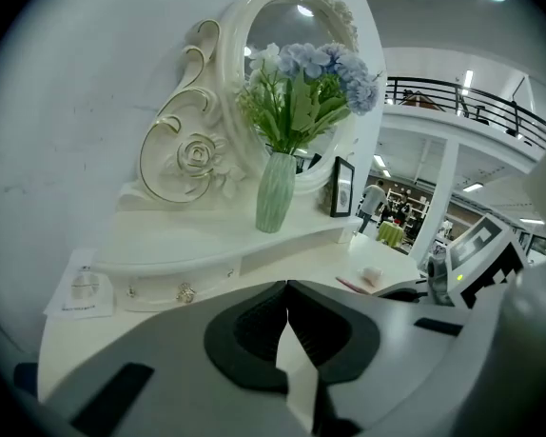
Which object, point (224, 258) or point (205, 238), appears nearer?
point (224, 258)

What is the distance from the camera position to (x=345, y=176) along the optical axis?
0.474 m

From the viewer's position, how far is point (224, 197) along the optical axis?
270 mm

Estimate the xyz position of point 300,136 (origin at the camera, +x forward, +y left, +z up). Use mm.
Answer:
(186, -38, 117)

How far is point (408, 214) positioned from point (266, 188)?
4596 millimetres

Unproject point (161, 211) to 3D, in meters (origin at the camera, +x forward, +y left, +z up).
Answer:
(0.202, 0.181, 0.010)

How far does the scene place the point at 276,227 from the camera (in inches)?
9.17

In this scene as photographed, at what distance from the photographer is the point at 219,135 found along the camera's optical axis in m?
0.217

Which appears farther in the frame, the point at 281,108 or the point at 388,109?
the point at 388,109

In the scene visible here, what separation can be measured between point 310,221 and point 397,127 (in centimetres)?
312.2

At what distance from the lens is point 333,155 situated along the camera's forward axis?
46.4 cm

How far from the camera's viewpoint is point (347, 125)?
17.64 inches

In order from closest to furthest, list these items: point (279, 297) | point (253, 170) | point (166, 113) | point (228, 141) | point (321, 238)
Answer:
point (279, 297), point (166, 113), point (228, 141), point (253, 170), point (321, 238)

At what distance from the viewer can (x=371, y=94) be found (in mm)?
102

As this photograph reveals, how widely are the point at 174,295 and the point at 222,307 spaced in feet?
0.389

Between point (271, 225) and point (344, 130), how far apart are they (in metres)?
0.498

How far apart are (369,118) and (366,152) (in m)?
0.216

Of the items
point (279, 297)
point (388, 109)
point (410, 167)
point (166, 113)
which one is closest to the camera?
point (279, 297)

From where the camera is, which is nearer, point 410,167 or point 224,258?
point 224,258

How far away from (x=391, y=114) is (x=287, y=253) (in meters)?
3.294

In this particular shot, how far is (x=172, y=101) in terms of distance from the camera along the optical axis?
148 mm

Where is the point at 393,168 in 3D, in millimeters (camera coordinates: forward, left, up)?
(3088, -3306, 1357)

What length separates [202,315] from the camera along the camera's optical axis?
0.209ft
